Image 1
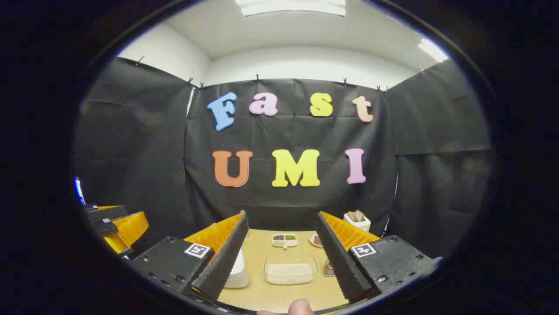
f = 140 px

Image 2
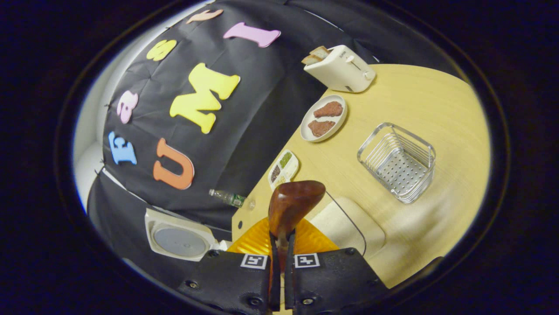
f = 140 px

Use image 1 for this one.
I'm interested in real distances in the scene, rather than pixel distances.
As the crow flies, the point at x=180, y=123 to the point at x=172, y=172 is 46 centimeters.
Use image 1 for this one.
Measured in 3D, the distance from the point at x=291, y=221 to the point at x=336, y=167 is 58 centimeters.
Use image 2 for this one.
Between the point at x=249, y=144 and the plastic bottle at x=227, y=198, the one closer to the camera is the plastic bottle at x=227, y=198.
